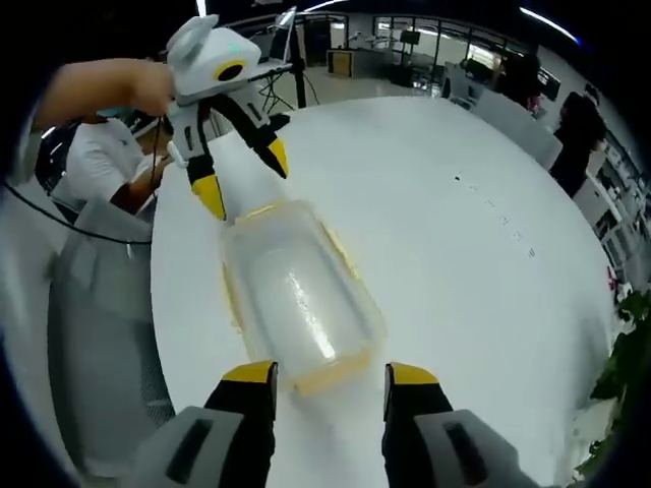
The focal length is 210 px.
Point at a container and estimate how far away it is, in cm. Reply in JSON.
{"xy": [300, 295], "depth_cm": 24.9}
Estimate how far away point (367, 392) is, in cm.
18.7
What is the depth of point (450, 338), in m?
0.208
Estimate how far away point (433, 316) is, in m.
0.224
